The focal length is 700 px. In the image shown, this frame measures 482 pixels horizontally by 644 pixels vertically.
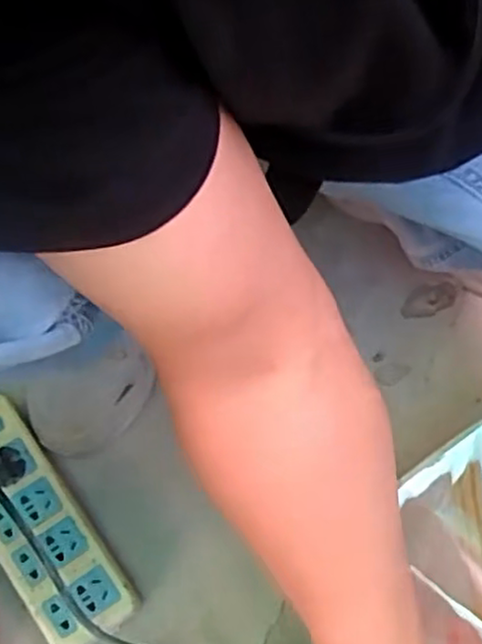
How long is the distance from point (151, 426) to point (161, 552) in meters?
0.115

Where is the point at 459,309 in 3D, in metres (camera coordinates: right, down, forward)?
(0.220, -0.009, 0.699)

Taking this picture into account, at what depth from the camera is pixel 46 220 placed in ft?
0.770

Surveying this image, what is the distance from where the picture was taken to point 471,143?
0.310m

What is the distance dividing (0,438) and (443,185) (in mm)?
411

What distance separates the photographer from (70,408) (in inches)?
24.23

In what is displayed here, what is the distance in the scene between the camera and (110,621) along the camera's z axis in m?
0.547

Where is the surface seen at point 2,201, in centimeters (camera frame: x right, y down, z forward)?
(-7.6, -3.7, 23.4)

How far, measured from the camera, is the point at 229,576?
0.593m

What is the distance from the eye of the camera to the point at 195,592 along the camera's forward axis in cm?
58.2

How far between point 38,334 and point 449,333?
0.485 meters

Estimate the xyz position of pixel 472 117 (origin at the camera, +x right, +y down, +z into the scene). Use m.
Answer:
(0.093, -0.079, 0.290)

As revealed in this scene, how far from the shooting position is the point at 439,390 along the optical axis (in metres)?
0.664

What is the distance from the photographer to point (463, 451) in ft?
1.645

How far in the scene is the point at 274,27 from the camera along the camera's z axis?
0.738 feet
